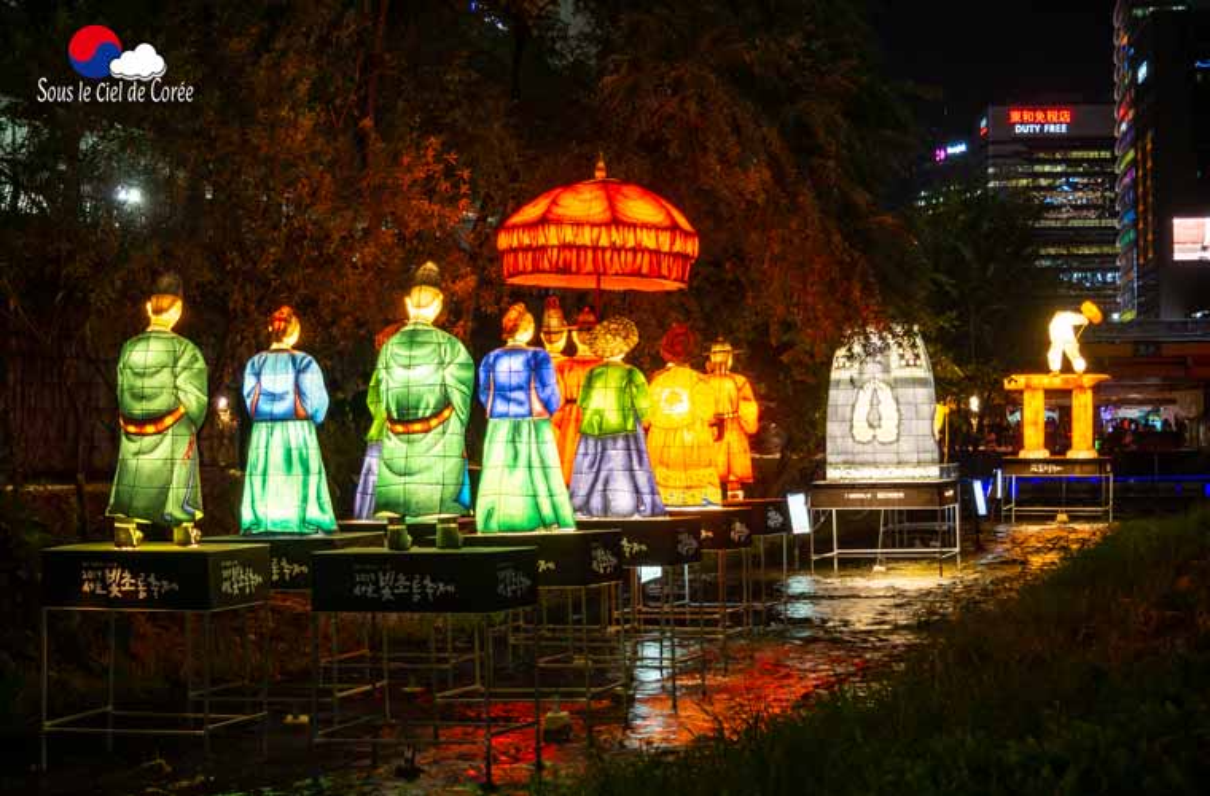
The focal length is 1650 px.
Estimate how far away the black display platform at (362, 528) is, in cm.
1196.1
